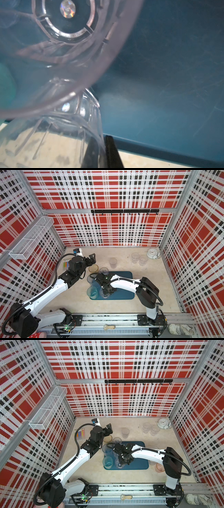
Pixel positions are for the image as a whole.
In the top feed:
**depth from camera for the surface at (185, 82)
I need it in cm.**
13.8 cm

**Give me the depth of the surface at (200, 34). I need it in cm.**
12.1 cm

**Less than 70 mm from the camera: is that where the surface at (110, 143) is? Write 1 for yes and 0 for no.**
0

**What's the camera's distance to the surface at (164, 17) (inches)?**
4.4 in

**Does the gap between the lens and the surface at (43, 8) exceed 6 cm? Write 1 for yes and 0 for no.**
1

